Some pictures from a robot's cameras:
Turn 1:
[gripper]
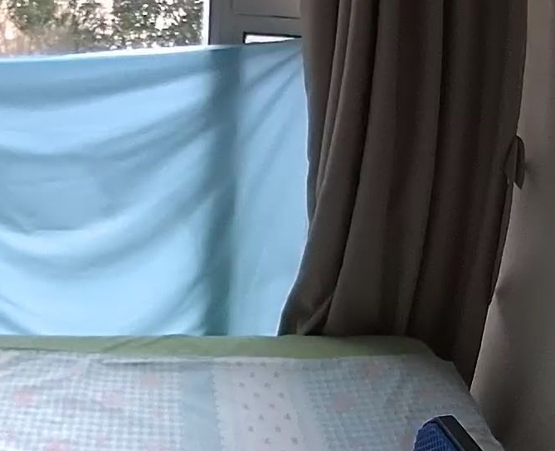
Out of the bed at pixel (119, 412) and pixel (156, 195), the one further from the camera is pixel (156, 195).
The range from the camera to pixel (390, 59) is 95 centimetres.
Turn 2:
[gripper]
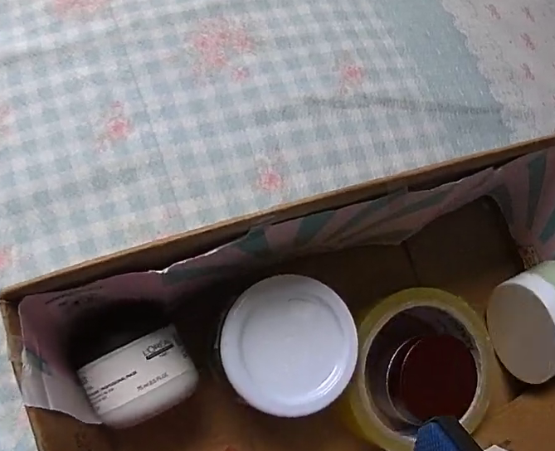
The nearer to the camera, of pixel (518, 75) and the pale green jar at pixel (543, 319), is the pale green jar at pixel (543, 319).
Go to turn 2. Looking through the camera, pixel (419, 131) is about 35 centimetres away.
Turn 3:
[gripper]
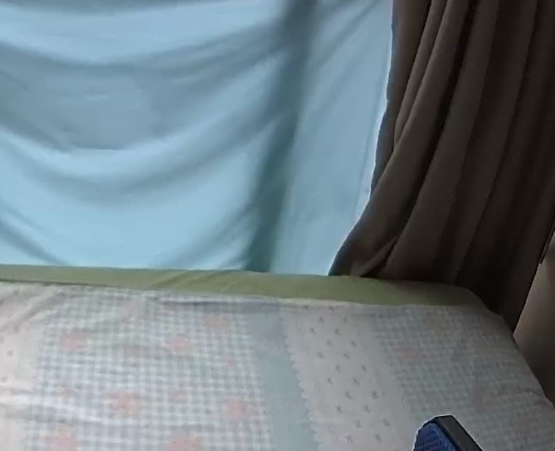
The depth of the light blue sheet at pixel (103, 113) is 104 centimetres.
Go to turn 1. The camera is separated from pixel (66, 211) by 116 centimetres.
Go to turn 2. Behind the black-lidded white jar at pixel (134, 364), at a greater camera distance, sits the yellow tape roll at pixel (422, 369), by 5 centimetres.
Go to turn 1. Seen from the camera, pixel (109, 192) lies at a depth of 117 centimetres.
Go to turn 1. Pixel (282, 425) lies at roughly 87 centimetres from the camera.
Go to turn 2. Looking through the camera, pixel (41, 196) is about 28 centimetres away.
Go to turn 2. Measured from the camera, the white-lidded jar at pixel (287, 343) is 24 centimetres away.
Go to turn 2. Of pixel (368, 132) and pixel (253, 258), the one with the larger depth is pixel (368, 132).
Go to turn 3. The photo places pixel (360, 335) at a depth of 95 centimetres.
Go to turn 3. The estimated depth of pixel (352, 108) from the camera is 116 centimetres.
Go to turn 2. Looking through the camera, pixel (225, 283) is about 27 centimetres away.
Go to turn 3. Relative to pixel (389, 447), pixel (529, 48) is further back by 20 centimetres.
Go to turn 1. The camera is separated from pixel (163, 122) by 115 centimetres.
